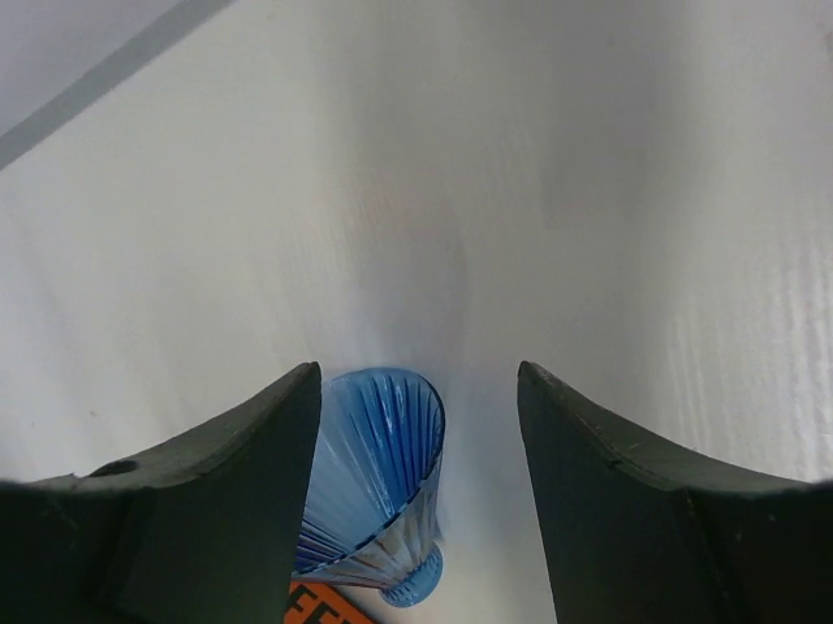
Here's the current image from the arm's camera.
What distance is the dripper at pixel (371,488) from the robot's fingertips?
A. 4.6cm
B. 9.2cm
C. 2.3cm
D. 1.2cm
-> B
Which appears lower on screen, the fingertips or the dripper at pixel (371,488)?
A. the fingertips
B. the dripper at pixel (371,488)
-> B
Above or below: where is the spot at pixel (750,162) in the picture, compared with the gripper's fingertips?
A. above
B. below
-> A
